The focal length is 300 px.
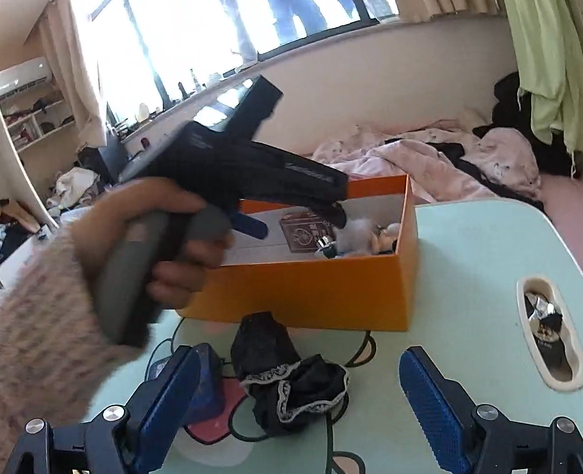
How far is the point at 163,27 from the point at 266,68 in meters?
0.863

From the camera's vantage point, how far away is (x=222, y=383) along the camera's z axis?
0.205 meters

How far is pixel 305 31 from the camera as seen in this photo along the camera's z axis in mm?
1355

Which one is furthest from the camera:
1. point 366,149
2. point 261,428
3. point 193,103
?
point 193,103

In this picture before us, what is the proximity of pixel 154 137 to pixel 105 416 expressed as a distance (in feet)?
6.938

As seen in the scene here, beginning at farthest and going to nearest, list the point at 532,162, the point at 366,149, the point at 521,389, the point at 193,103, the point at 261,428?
1. the point at 193,103
2. the point at 366,149
3. the point at 532,162
4. the point at 261,428
5. the point at 521,389

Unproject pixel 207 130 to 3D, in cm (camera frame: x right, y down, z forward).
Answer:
(-4.8, -6.1, 16.1)

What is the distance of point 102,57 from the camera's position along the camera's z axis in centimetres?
161.9

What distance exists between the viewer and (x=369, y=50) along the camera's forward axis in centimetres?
118.4

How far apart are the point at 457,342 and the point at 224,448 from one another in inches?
6.56

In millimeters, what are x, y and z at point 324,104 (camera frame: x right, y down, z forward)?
(160, -662, 1414)

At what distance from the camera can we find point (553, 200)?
61.1cm

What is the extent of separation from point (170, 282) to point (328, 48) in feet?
4.764

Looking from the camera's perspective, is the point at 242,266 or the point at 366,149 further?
the point at 366,149

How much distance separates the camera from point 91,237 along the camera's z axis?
137mm

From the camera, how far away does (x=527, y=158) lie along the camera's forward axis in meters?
0.708

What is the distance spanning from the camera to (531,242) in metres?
0.213

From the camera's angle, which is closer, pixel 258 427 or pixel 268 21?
pixel 258 427

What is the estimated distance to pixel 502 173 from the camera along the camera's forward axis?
66.8 centimetres

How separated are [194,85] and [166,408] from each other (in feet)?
6.125

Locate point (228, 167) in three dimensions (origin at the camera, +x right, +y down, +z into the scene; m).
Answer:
(-0.035, -0.039, 0.166)

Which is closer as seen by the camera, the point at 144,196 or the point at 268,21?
the point at 144,196

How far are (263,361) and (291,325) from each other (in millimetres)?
60
